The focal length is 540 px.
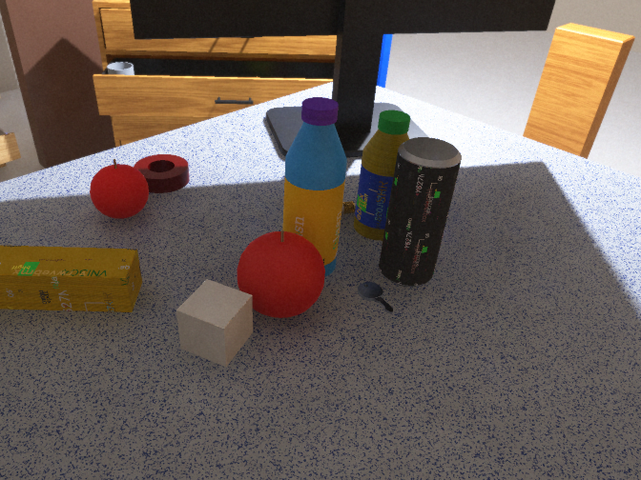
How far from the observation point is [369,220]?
22.38 inches

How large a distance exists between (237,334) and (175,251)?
154 millimetres

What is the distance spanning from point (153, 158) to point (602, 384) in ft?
1.735

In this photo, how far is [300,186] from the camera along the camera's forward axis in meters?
0.461

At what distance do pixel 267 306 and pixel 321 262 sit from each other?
0.196ft

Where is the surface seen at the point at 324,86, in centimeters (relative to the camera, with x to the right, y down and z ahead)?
(0.7, -27.6, 96.5)

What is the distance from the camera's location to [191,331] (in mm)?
415

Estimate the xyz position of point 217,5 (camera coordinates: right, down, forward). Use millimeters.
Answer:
(-127, -289, 655)

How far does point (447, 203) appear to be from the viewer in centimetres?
47.1

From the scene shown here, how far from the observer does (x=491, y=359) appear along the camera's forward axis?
17.73 inches

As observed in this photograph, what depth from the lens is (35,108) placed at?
2.016 metres

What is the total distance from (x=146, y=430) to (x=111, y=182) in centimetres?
27.6

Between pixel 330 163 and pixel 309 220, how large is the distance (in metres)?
0.057

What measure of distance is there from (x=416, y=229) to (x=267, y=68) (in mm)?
1468

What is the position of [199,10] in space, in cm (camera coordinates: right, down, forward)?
(-14.8, -28.2, 65.3)

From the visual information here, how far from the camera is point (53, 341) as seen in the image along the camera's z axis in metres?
0.428

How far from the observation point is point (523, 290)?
1.732 ft

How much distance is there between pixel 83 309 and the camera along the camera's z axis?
456 mm
